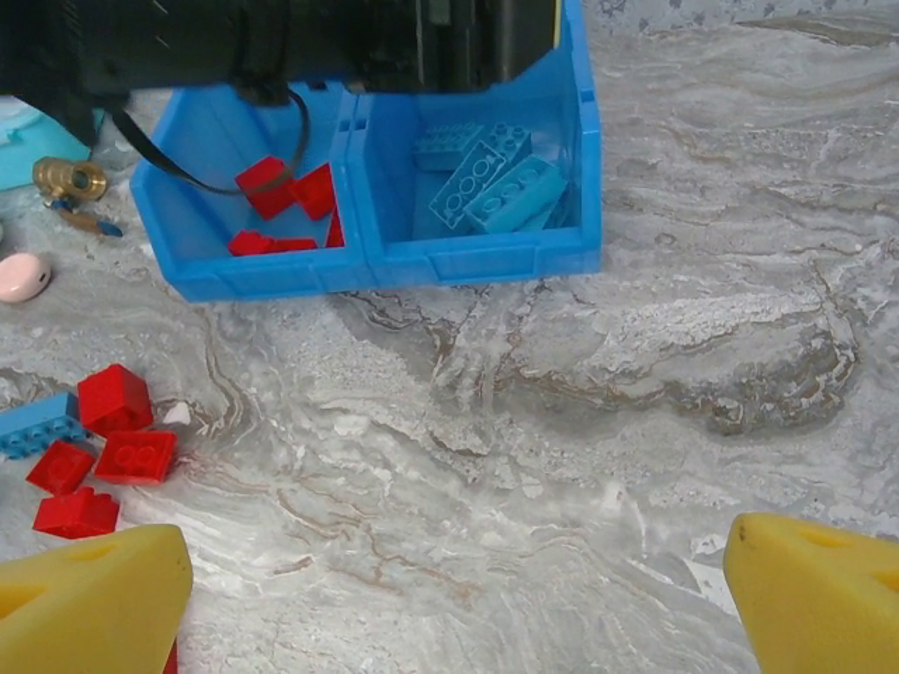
(1) How far away from the fingertips is the bin at (423, 259) in m? Reply in plain English.
Solution: The separation between the fingertips and the bin at (423, 259) measures 0.281 meters.
